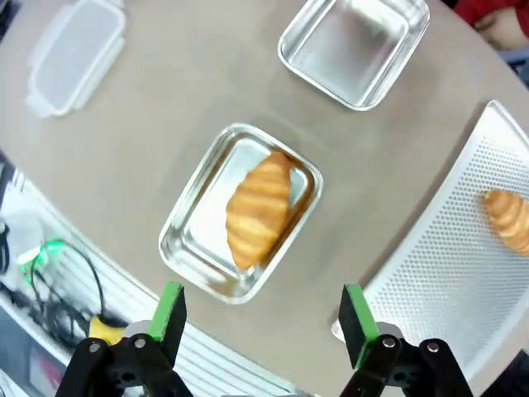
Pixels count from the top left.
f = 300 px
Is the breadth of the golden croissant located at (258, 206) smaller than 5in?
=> yes
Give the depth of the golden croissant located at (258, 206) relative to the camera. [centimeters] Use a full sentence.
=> The camera is separated from the golden croissant located at (258, 206) by 32cm.
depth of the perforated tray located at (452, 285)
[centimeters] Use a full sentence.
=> The z-distance from the camera to the perforated tray located at (452, 285) is 37cm.
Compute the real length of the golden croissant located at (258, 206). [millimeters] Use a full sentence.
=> The overall length of the golden croissant located at (258, 206) works out to 126mm.
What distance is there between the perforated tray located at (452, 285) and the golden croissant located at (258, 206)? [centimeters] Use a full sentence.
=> Measured in 3D, the distance from the perforated tray located at (452, 285) to the golden croissant located at (258, 206) is 31cm.
